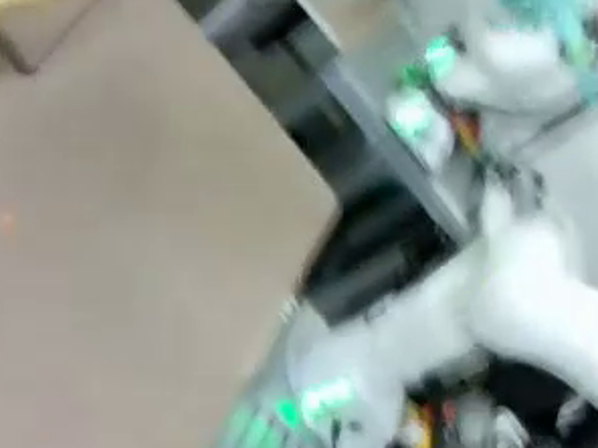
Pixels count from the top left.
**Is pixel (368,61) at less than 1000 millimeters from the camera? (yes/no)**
No

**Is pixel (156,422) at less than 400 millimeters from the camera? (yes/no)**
No

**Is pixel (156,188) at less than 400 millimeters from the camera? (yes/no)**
No

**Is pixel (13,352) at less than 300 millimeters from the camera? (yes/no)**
No

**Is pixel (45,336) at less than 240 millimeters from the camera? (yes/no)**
No

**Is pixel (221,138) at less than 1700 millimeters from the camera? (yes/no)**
Yes

